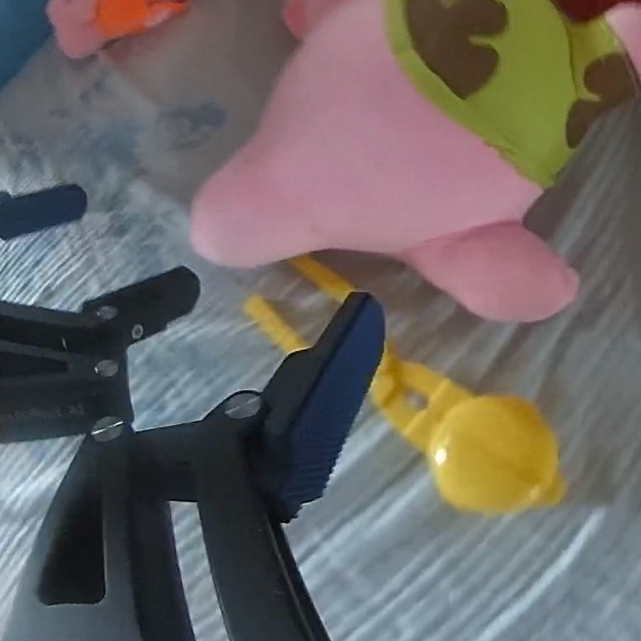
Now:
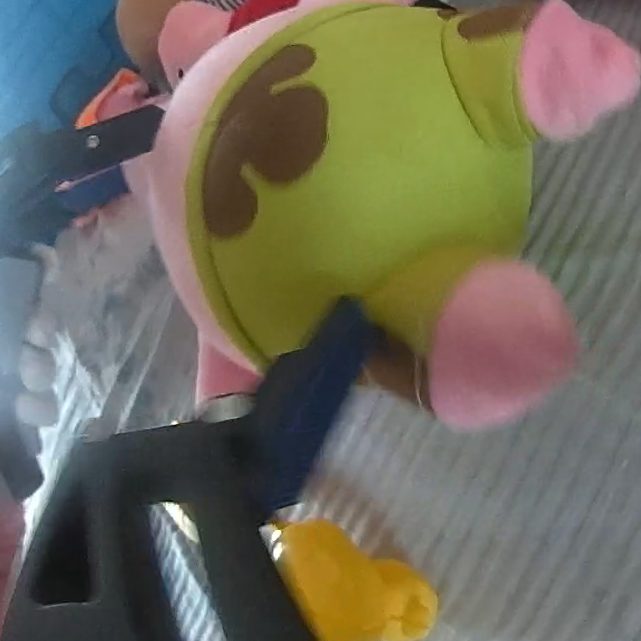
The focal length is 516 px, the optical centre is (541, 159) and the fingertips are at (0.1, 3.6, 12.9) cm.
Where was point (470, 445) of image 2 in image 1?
[479, 327]
